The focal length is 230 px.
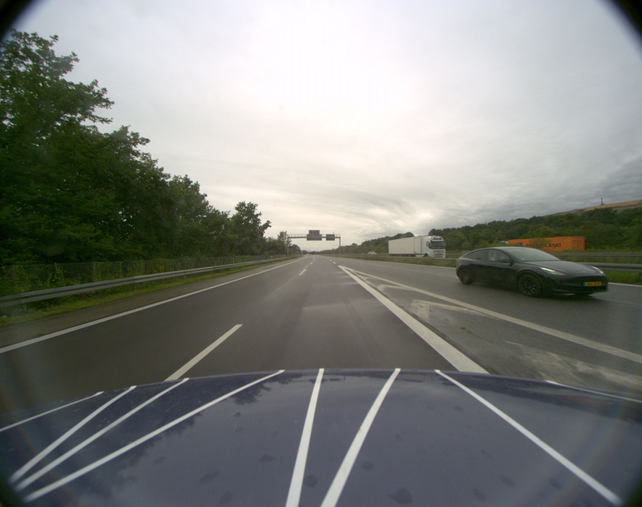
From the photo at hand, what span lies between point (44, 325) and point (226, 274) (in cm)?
1339

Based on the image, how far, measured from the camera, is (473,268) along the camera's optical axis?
30.9ft

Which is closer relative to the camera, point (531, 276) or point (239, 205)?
point (531, 276)

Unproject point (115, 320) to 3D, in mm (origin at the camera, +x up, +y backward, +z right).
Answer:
(-1834, -6389, -5856)

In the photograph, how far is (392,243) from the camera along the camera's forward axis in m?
48.3

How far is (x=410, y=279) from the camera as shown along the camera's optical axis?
1231cm

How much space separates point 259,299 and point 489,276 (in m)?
8.87

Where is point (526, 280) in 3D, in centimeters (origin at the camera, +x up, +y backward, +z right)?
(-89, -830, 754)

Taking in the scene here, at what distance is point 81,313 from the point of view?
743cm

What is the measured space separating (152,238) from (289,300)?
14.1 metres

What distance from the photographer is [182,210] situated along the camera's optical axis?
71.3 ft

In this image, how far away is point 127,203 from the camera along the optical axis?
14574 millimetres

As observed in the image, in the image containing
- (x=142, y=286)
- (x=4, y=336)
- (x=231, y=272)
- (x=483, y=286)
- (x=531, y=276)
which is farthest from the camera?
(x=231, y=272)

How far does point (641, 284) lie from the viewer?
28.1ft

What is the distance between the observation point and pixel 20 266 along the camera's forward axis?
9140 millimetres

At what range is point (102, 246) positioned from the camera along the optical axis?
42.2ft

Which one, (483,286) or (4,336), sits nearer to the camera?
(4,336)

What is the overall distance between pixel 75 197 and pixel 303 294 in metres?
14.1

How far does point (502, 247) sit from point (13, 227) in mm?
50133

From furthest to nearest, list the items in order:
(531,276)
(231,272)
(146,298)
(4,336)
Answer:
(231,272)
(146,298)
(531,276)
(4,336)

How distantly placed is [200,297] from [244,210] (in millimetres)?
35821

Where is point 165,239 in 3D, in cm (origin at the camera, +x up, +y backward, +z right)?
(138, -1831, -1270)

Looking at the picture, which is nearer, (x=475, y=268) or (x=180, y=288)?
(x=475, y=268)
